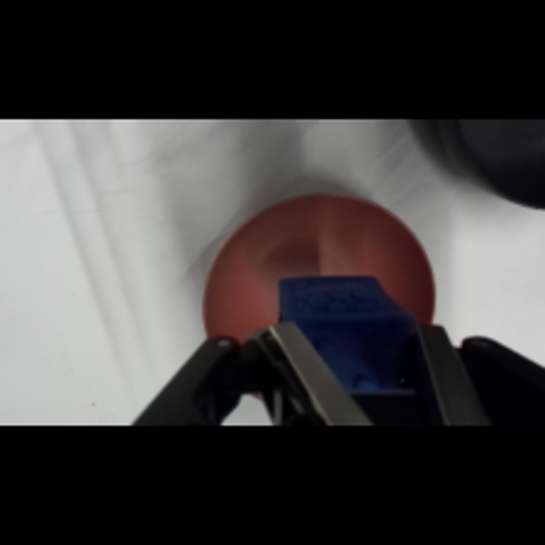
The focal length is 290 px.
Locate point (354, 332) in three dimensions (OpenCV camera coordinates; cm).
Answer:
(3.3, 2.3, 11.9)

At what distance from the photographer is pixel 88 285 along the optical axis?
0.270 meters

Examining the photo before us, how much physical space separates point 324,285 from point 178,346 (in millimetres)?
196

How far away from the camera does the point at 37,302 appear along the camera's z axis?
0.893ft

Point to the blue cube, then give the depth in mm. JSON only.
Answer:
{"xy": [344, 329], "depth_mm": 119}

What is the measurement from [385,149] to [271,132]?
0.320ft

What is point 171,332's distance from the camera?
0.285 m

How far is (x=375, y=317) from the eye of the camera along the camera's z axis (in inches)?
4.66

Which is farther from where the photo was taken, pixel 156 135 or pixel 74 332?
pixel 74 332

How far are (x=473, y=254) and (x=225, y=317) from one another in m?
0.237

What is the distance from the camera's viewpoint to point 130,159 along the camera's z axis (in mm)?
243

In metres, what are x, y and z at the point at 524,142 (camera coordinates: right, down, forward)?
(0.212, -0.113, 0.248)

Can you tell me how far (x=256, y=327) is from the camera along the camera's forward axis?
0.276m

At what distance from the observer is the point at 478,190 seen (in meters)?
0.262

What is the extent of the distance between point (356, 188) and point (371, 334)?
0.174 meters

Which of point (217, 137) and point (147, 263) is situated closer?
point (217, 137)

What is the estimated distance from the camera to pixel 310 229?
258 millimetres

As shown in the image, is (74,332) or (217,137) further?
(74,332)
